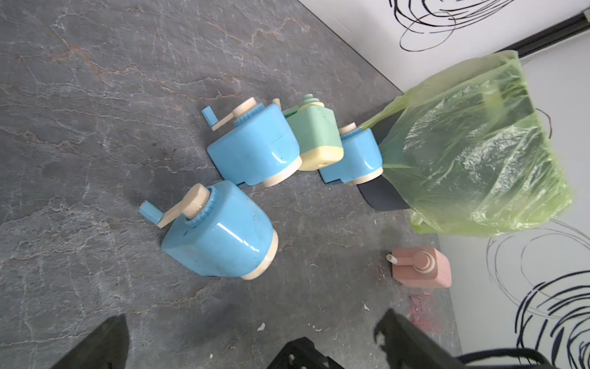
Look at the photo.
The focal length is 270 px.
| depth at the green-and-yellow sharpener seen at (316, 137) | 32.6 centimetres. |
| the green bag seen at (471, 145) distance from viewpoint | 36.2 centimetres. |
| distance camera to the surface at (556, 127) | 73.4 centimetres. |
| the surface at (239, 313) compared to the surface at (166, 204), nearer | The surface at (166, 204). |
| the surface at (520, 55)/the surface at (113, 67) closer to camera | The surface at (113, 67). |
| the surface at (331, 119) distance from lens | 35.1 centimetres. |
